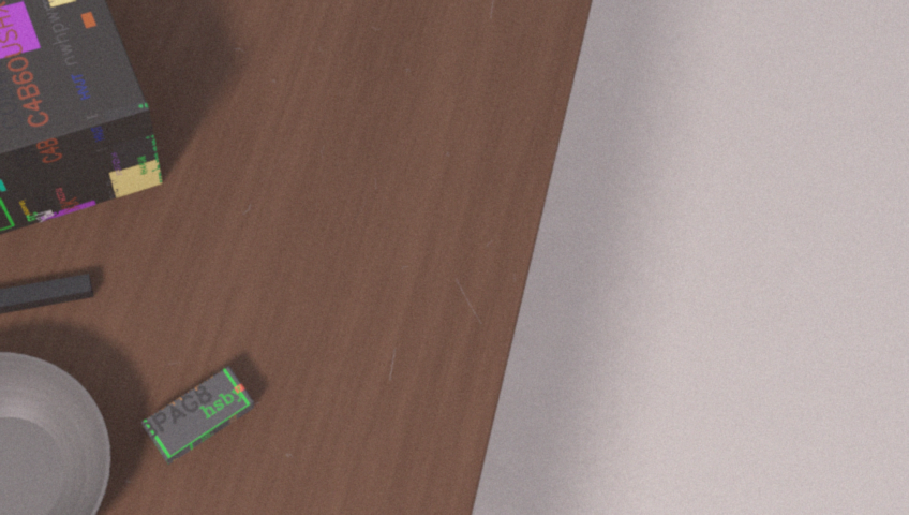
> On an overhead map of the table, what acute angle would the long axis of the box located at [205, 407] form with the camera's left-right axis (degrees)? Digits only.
37
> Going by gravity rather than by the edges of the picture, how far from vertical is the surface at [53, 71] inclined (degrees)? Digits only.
90
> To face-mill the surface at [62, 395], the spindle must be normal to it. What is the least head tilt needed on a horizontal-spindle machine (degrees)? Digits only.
39
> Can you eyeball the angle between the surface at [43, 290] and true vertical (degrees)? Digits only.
90
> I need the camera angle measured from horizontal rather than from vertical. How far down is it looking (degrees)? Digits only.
67
